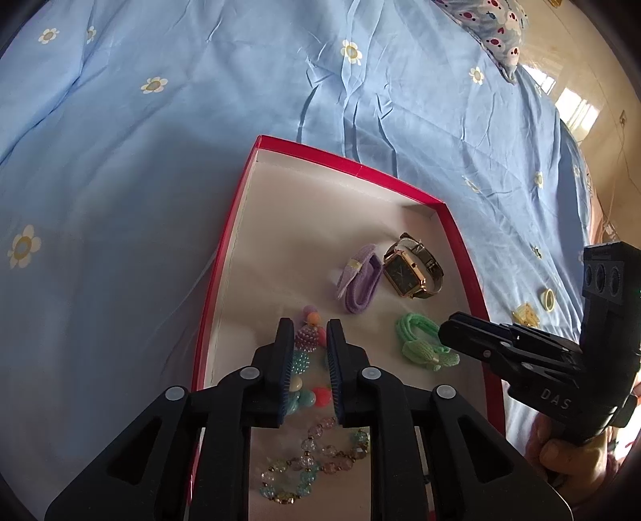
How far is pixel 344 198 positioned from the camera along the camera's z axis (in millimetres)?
219

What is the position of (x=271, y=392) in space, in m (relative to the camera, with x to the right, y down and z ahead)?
(-0.012, 0.042, 0.073)

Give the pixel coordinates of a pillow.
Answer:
(492, 20)

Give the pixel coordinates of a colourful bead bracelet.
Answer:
[308,336]

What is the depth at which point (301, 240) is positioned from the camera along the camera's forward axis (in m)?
0.177

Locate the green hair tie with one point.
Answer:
(416, 341)

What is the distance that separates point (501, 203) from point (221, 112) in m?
0.542

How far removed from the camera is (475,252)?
0.274 metres

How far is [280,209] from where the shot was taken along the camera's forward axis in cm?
18.6

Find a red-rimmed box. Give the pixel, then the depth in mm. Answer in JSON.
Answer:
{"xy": [353, 168], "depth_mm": 217}

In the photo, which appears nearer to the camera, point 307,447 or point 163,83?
point 307,447

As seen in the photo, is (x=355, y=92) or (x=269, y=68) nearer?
(x=269, y=68)

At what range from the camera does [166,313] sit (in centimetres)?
13.4

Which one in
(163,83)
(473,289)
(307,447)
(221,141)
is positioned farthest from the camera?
(163,83)

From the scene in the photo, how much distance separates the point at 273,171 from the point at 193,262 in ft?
0.343

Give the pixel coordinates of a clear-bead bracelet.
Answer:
(308, 465)

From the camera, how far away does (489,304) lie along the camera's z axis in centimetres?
22.3

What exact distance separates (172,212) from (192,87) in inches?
10.43

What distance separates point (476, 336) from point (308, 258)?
0.128 meters

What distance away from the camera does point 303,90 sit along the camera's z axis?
0.320m

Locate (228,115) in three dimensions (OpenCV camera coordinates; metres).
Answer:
(-0.108, -0.199, 0.276)

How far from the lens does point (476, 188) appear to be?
0.378 meters
